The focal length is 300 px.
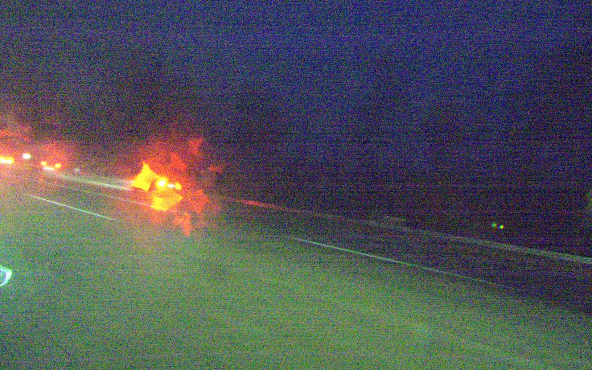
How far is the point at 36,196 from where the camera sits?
1185cm

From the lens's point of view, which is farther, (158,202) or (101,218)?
(158,202)

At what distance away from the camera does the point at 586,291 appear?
8.50 meters

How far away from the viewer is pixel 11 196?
11192 mm

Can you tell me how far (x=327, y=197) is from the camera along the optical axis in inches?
2230

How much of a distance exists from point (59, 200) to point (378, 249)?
12402 millimetres

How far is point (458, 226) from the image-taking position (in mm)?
24118

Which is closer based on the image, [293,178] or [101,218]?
[101,218]

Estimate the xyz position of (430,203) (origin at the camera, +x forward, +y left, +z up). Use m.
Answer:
(26.22, -11.48, -0.83)

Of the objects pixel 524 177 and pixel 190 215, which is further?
pixel 524 177

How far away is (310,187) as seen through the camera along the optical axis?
37829mm

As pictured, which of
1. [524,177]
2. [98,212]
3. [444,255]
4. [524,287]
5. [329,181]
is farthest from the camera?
[329,181]

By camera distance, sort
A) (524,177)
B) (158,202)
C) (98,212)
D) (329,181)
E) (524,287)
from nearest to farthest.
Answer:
(524,287) < (98,212) < (158,202) < (524,177) < (329,181)

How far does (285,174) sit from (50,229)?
1221 inches

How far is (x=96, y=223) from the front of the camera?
8.06 m

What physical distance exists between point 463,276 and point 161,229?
809 centimetres

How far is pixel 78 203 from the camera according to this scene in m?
11.0

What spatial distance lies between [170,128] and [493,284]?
46793mm

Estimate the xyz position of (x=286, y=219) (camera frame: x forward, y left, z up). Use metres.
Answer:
(25.27, 0.91, -2.10)

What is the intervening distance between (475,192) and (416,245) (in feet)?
58.0

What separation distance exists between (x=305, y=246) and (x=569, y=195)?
28689 millimetres

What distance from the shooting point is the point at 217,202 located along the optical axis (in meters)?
30.1

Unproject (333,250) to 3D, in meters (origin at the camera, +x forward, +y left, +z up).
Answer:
(9.10, -1.08, -1.65)
